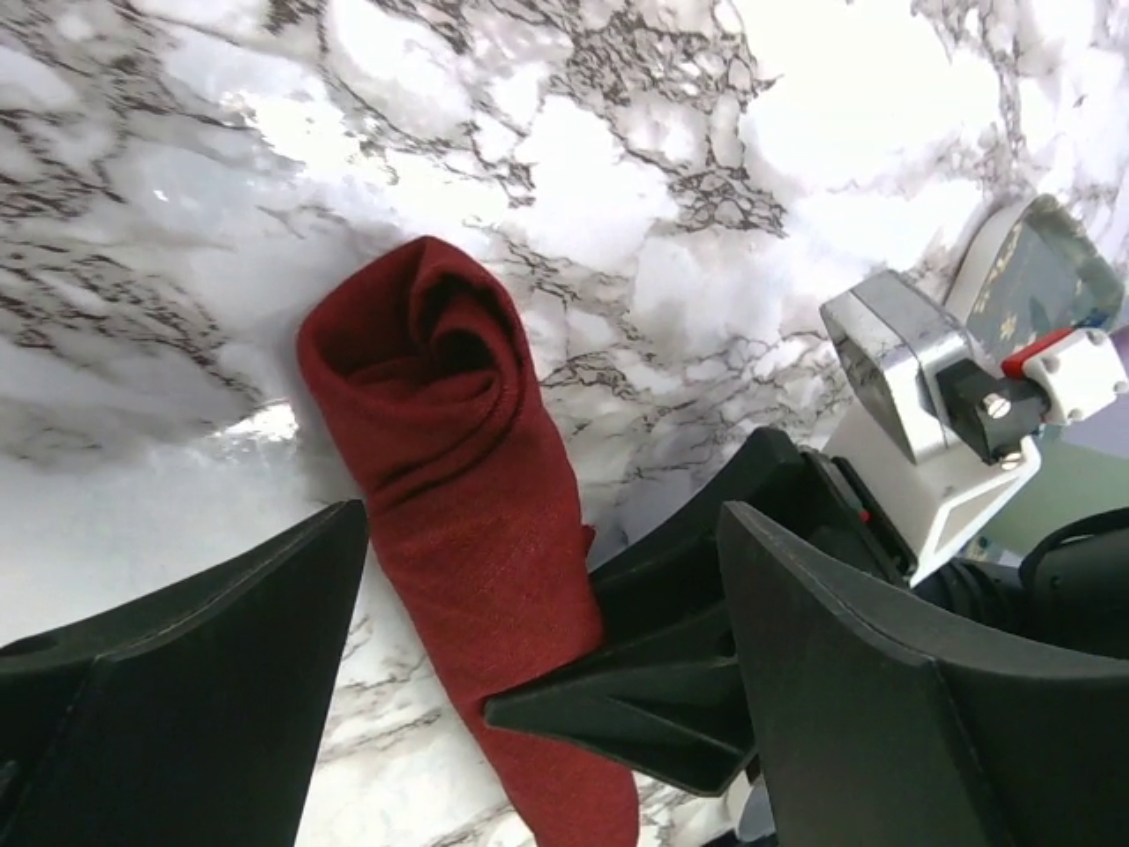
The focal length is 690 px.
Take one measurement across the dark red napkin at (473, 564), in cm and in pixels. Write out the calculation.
Actual size: about 5.5 cm
Edge pixels: (399, 595), (579, 521)
Size in the image = sqrt((579 - 399)^2 + (595 - 521)^2) = 195 px
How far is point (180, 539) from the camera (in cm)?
16.6
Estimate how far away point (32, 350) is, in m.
0.134
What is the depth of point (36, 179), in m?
0.124
